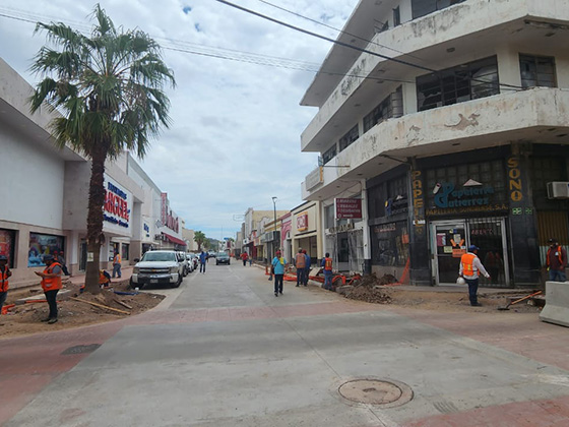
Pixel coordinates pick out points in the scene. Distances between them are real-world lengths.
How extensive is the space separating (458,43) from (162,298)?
1443 cm

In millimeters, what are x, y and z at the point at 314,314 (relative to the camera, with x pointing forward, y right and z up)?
(10000, 815, -2691)

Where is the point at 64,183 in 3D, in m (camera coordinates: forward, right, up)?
(22.50, -12.59, 1.72)

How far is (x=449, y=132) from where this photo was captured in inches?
507

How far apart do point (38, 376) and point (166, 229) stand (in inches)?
2247

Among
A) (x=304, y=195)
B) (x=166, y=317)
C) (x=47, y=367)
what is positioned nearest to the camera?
(x=47, y=367)

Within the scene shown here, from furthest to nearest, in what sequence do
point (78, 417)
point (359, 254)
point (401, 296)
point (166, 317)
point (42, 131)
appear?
point (359, 254) > point (42, 131) > point (401, 296) > point (166, 317) > point (78, 417)

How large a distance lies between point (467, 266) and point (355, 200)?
1084 centimetres

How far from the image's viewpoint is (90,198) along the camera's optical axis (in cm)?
1361

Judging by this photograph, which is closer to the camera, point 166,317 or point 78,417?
point 78,417

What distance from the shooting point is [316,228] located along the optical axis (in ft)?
100

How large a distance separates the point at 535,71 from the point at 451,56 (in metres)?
3.09

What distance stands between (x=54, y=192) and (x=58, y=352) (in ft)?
55.3

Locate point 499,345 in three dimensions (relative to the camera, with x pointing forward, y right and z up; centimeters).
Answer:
(624, 368, -225)

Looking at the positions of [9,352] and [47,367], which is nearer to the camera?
[47,367]

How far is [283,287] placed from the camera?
1836 centimetres

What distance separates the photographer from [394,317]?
30.1 feet

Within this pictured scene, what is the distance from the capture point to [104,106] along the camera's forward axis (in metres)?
13.5

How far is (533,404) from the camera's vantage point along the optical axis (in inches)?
153

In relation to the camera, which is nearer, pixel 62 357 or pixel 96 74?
pixel 62 357

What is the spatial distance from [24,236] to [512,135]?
20.6 metres

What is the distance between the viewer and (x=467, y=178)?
564 inches

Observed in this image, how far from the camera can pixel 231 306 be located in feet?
39.8
